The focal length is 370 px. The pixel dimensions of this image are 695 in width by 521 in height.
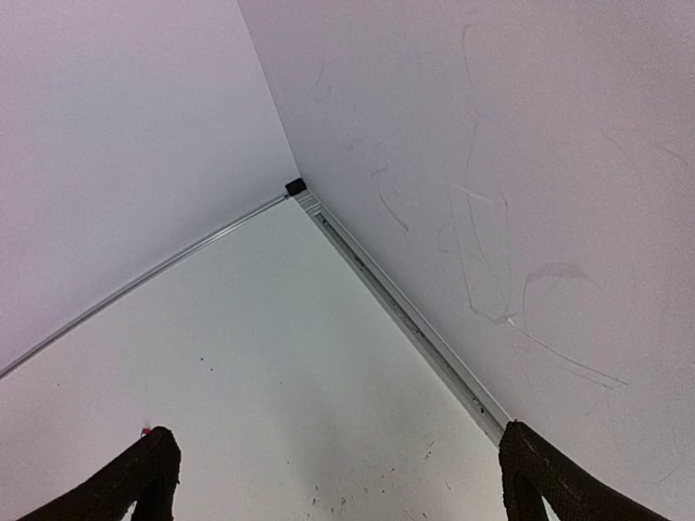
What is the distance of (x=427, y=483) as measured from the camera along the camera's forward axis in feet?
0.86

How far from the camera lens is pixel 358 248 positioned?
0.46m

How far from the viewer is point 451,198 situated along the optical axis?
23.5 cm

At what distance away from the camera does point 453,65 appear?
17.1 centimetres

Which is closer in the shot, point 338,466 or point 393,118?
point 393,118

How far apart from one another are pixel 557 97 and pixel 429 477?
282 mm

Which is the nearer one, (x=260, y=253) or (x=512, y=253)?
(x=512, y=253)

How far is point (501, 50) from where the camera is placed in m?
0.14

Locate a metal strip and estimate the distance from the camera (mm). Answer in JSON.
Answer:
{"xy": [402, 309], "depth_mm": 380}

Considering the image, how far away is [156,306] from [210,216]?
0.18 meters

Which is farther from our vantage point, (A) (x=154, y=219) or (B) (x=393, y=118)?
(A) (x=154, y=219)

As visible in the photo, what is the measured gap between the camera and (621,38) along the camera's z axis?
8.5 cm

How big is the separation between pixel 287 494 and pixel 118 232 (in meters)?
0.46

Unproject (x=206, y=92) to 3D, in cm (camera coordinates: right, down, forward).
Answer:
(-18.7, -23.7, 46.8)

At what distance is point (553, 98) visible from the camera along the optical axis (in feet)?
0.42

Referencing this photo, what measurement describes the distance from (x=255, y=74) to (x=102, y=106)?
22.2 cm

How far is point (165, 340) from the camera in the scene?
1.412 ft

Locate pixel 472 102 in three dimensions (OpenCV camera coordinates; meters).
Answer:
(0.069, -0.082, 0.174)
